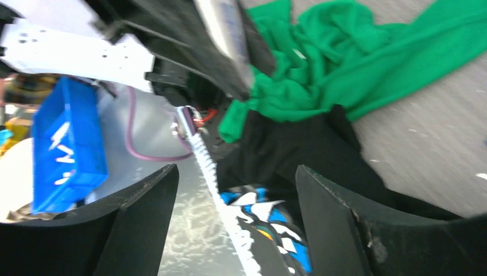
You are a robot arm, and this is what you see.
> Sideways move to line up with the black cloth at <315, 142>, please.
Right by 3.5 in.
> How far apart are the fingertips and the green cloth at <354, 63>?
10.0 in.
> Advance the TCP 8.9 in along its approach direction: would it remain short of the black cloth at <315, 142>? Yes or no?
No.
